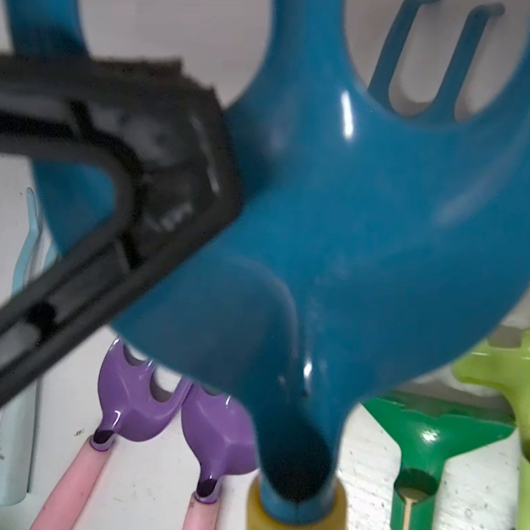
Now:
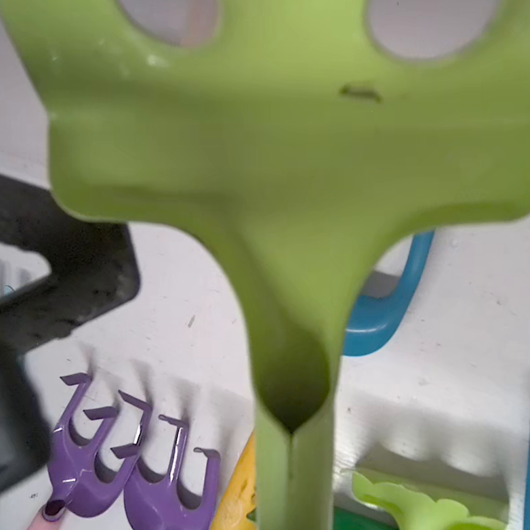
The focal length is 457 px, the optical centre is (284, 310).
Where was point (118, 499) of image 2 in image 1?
[176, 418]
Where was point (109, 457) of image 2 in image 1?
[165, 376]
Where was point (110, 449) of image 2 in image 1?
[167, 365]
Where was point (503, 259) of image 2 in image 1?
out of view
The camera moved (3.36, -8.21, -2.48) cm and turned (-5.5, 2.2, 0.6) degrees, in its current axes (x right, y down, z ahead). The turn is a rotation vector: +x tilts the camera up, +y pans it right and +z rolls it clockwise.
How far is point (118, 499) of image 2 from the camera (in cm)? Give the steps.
Match in image 1: (176, 418)
Lens distortion: small, but non-square pixels can throw off triangulation
Estimated depth ~ 31.4 cm
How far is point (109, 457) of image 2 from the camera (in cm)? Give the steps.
Match in image 1: (165, 376)
Lens distortion: small, but non-square pixels can throw off triangulation
Estimated depth ~ 31.5 cm
